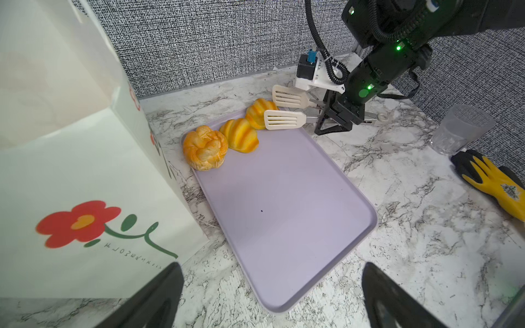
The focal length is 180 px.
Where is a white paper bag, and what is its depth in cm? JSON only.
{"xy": [71, 170], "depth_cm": 9.4}
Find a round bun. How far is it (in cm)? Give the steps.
Pixel: (204, 148)
Edge pixels: (183, 141), (225, 155)
Apparent size = √((225 − 183)² + (155 − 141)²) = 44 px
True size ≈ 8.4 cm
Depth = focal length × true size / apparent size = 180 × 8.4 / 44 = 34.4 cm
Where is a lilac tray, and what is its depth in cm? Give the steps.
Pixel: (284, 213)
Edge pixels: (229, 246), (347, 178)
Apparent size = √((347 − 229)² + (246 − 178)²) = 136 px
True size ≈ 27.0 cm
Depth = focal length × true size / apparent size = 180 × 27.0 / 136 = 35.7 cm
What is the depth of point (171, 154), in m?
0.383
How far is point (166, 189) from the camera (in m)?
0.154
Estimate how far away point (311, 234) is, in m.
0.330
